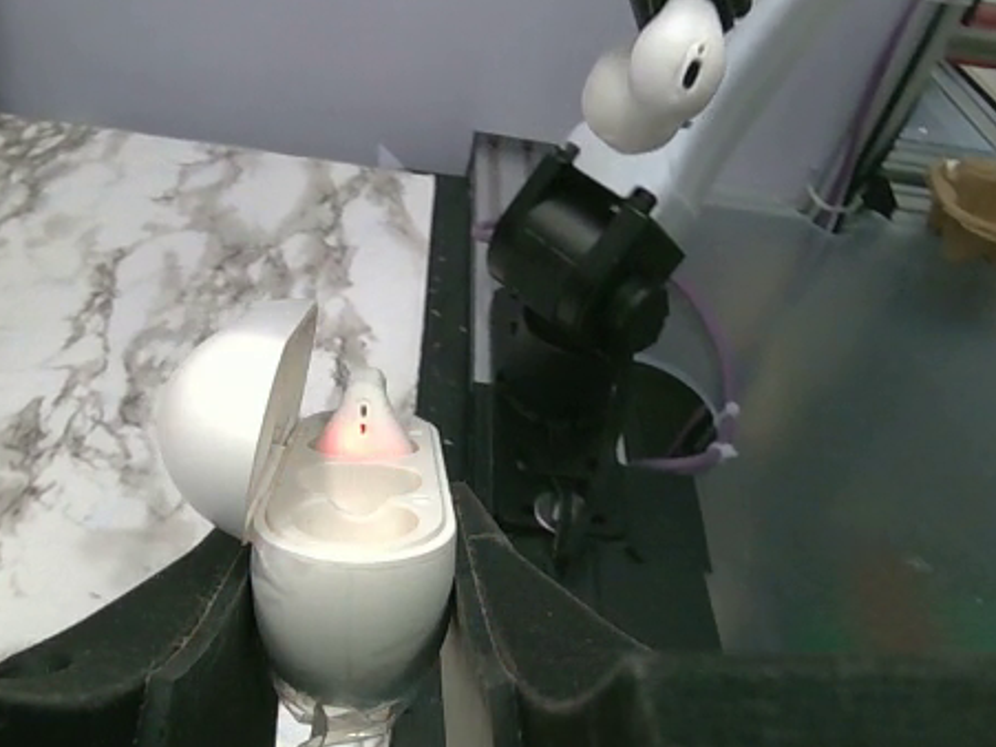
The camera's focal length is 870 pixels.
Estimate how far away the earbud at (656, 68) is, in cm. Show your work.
Real size ≈ 1.2 cm
Endpoints: (632, 44), (699, 111)
Apparent size = √((699 - 632)² + (111 - 44)²) = 95 px
Depth = focal length × real size / apparent size = 870 × 1.2 / 95 = 11.0 cm
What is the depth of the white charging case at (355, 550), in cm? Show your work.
Real size ≈ 4.6 cm
Endpoints: (234, 325), (422, 673)
Apparent size = √((422 - 234)² + (673 - 325)²) = 396 px
Depth = focal length × real size / apparent size = 870 × 4.6 / 396 = 10.1 cm
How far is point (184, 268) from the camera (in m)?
0.572
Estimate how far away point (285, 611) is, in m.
0.094
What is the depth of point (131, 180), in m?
0.637
